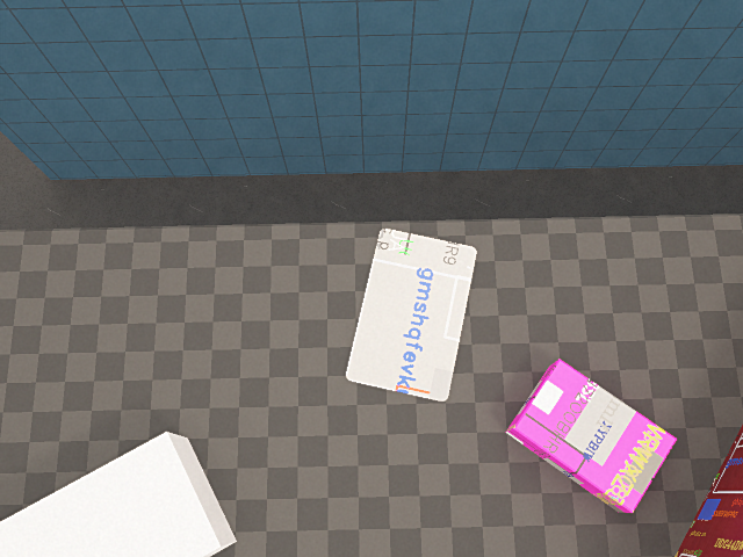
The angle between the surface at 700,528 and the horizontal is 90°.
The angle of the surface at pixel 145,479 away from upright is 90°.
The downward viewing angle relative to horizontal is 74°.
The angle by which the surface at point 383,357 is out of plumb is 90°.
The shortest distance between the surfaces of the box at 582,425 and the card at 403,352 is 3.4 centimetres.
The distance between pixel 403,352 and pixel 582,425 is 9.6 centimetres.
